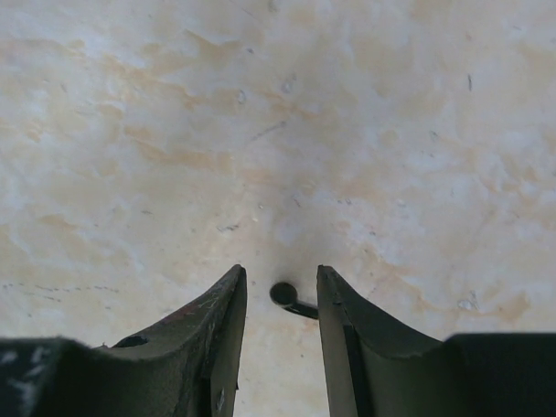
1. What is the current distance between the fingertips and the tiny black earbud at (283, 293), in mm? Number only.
56
